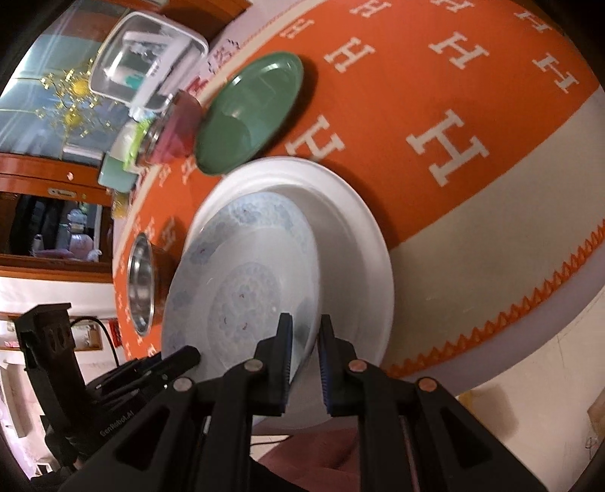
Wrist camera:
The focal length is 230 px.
Tell me if the spot at column 440, row 306 is nearer to the camera than 5 centimetres. Reply YES or NO. Answer: NO
Determine the additional camera distance of the spot at column 119, row 210 over the spot at column 429, row 138. (Unit: cm) Roughly is fine. Write numbers in words. Answer: thirty-nine centimetres
Find the real distance, not the image one, between the spot at column 285, row 326 and the spot at column 452, row 350. (Unit: cm) Roughly is fine. Write numbers in words. Answer: ten centimetres
Camera distance of the spot at column 295, row 313? (Unit: cm) Roughly is fine. Write numbers in words. Answer: fourteen centimetres
Looking at this photo, what's the depth of the spot at column 361, row 68? (Unit: cm) Roughly is fine. Write numbers in words. Answer: fifteen centimetres
What's the depth to the spot at column 285, row 326? (Unit: cm) Roughly is fine. Write numbers in words. Answer: eleven centimetres
How far is the spot at column 119, row 210 to the spot at column 440, row 306? (Unit: cm) Roughly is fine. Write numbers in words. Answer: seventy-seven centimetres
